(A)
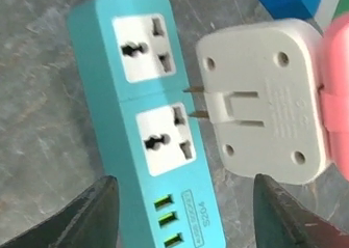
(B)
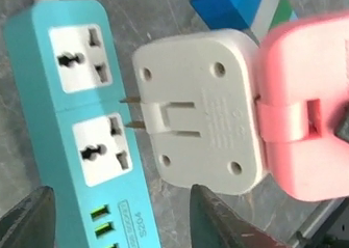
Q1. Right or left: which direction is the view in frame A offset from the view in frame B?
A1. left

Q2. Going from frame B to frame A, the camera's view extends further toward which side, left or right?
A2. left

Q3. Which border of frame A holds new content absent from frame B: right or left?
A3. left

